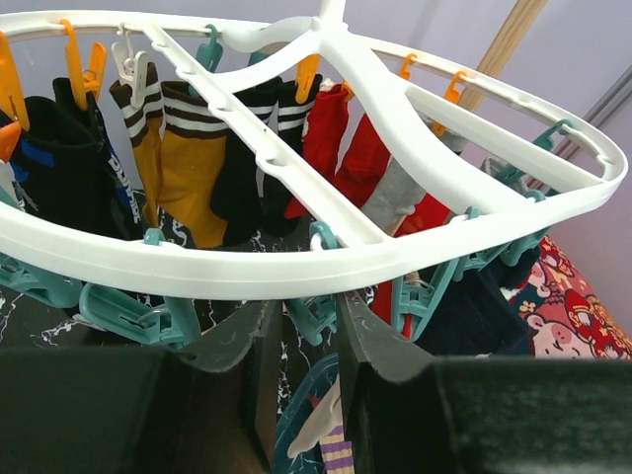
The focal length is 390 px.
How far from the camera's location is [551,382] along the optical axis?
0.033 metres

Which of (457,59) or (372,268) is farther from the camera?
(457,59)

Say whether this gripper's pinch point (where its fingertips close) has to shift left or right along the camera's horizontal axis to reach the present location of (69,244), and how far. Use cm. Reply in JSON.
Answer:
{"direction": "left", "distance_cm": 6.5}

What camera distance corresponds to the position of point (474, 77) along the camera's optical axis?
0.367 m

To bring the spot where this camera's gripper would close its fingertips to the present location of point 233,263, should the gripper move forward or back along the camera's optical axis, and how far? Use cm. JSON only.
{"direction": "back", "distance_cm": 4.3}

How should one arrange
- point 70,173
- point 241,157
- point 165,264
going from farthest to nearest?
point 241,157
point 70,173
point 165,264

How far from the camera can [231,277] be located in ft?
0.350

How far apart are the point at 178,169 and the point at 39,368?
1.431 feet

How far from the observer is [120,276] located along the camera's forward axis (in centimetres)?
10.4

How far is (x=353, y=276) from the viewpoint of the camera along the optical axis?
0.116m

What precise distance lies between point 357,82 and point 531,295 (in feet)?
1.675

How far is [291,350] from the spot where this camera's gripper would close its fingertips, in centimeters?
49.1

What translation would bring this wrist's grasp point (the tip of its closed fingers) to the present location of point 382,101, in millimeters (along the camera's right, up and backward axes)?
(38, 97, -64)

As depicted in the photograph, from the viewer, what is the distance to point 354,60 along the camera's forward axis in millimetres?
229

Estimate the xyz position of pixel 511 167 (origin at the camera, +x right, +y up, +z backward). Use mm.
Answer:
(126, 48, -249)

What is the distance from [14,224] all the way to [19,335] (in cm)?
55.0

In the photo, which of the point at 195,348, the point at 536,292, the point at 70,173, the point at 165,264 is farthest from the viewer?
the point at 536,292

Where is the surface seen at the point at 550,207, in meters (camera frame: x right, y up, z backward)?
(0.102, 0.014, -0.167)

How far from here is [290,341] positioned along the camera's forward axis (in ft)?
2.042

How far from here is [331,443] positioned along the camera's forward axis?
506 mm

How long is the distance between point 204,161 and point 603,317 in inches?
26.15

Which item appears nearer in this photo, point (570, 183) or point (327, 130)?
point (570, 183)

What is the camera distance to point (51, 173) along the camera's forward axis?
11.70 inches

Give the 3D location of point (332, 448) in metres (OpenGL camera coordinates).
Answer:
(0.019, -0.273, -0.501)

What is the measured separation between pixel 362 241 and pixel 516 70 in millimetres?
686

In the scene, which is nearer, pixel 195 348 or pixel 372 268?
pixel 195 348

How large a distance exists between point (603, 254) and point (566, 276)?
180 mm
